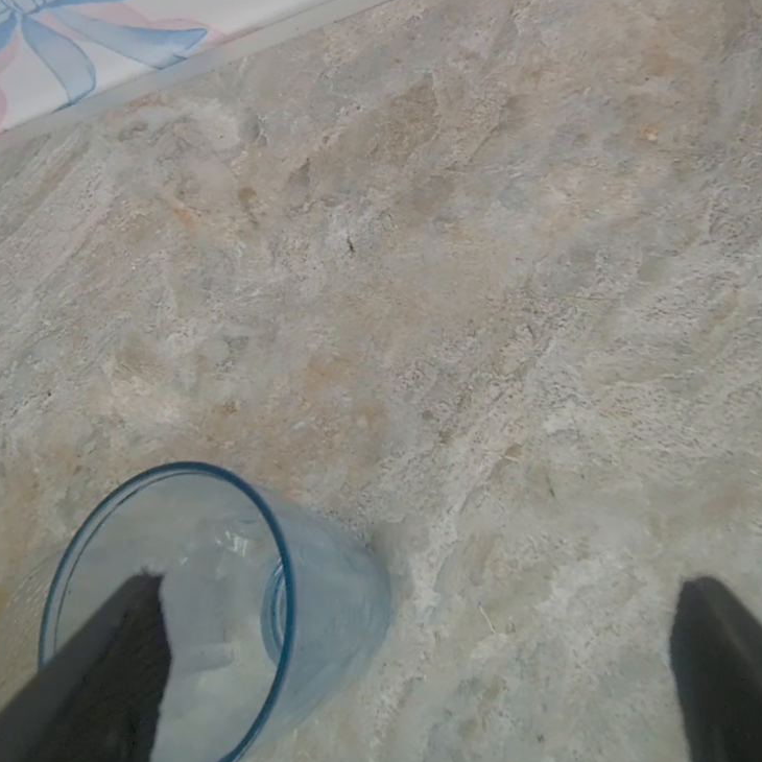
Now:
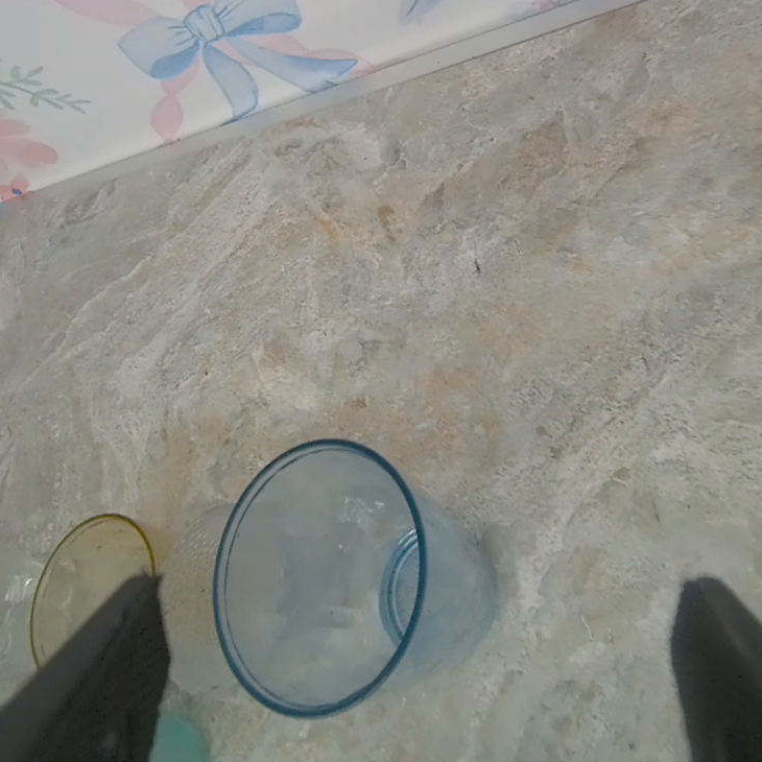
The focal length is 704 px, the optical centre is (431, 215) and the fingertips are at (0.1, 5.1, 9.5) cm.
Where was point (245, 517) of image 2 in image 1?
[78, 567]
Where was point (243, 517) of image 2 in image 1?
[75, 567]
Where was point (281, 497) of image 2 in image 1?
[133, 532]
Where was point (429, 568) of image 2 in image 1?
[300, 596]
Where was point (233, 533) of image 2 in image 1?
[62, 590]
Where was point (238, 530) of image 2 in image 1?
[69, 585]
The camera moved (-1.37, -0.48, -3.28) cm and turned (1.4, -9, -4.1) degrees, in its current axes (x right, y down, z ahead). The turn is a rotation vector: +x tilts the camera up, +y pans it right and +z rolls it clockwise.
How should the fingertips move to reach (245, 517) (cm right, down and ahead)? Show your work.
In image 1: (78, 567)
Lens distortion: small
Without the rotation = (78, 567) rotated by (-1.4, 9, 4.1) degrees = (181, 544)
Disparity in x = 181 - 245 = -64 px
Pixels from centre = 181 - 431 = -250 px
Depth = (focal length × move right - pixels from centre × move ahead) / disparity = (704 × (-1.37) - (-250) × (-3.28)) / (-64) = (-964.48 - 820) / (-64) = -1784.48 / (-64) = 27.9 cm
Right of the camera ≈ -7.3 cm
Down from the camera ≈ 11.1 cm
From the fingertips = (right, down, depth) - fingertips = (-7.3, 11.1, 27.9) - (0.1, 5.1, 9.5) = (-7.4, 6.0, 18.4) cm
If I closed now, would that point be between the fingertips? no
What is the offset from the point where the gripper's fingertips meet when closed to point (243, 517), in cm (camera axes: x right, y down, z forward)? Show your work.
In image 1: (75, 567)
Lens distortion: small
Without the rotation = (75, 567) rotated by (-1.4, 9, 4.1) degrees = (178, 543)
Disparity in x = 178 - 243 = -65 px
Pixels from centre = 178 - 431 = -253 px
Depth = (focal length × move right - pixels from centre × move ahead) / disparity = (704 × (-1.37) - (-253) × (-3.28)) / (-65) = (-964.48 - 829.84) / (-65) = -1794.32 / (-65) = 27.6 cm
Right of the camera ≈ -7.3 cm
Down from the camera ≈ 11.0 cm
From the fingertips = (right, down, depth) - fingertips = (-7.3, 11.0, 27.6) - (0.1, 5.1, 9.5) = (-7.4, 5.9, 18.1) cm
If I closed now, would that point be between the fingertips? no
